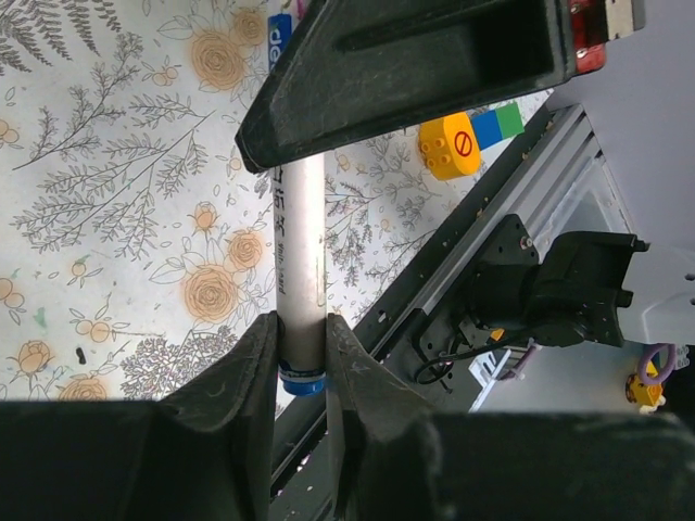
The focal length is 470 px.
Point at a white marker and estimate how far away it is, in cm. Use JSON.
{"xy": [297, 176], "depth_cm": 12.6}
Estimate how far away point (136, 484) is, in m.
0.035
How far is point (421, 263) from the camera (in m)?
0.455
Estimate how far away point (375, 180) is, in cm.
41.9
